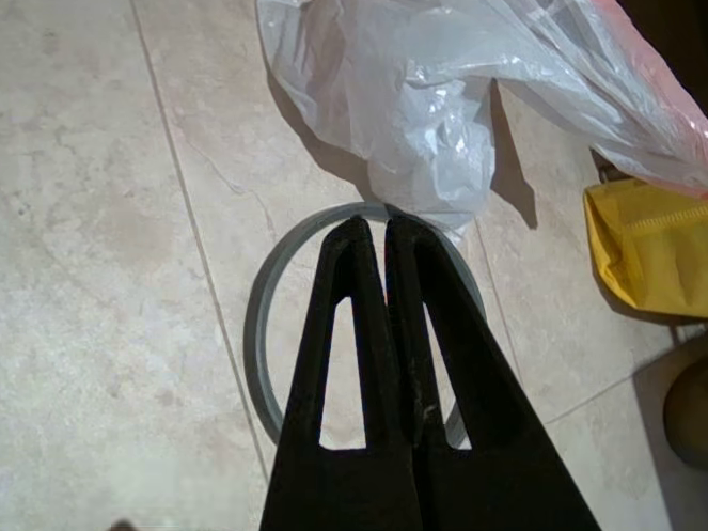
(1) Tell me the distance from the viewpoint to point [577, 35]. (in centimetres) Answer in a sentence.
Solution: It's 55.8cm away.
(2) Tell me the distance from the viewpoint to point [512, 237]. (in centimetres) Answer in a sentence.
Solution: It's 74.2cm away.
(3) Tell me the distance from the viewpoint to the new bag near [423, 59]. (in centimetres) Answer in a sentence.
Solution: It's 50.7cm away.
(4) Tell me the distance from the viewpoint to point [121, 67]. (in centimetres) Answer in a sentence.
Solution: It's 53.1cm away.
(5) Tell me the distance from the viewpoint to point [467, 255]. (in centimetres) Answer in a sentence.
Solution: It's 70.4cm away.
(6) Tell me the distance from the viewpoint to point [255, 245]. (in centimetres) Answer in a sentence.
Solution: It's 57.4cm away.
